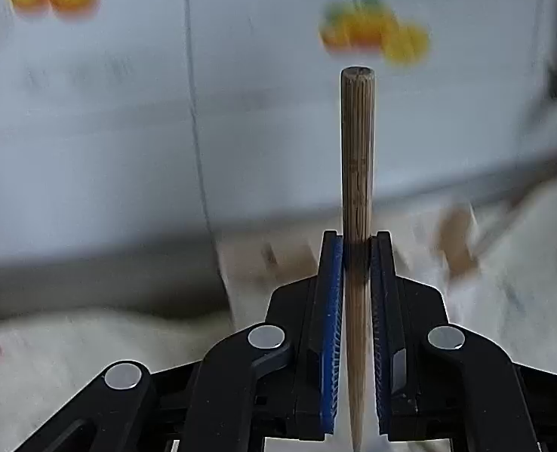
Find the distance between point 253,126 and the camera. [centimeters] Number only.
35.1
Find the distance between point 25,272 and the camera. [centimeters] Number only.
34.7
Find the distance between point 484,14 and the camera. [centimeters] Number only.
34.9
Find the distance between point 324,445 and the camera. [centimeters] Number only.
33.8
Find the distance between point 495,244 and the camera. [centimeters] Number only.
45.8
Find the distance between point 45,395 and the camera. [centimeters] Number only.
36.3
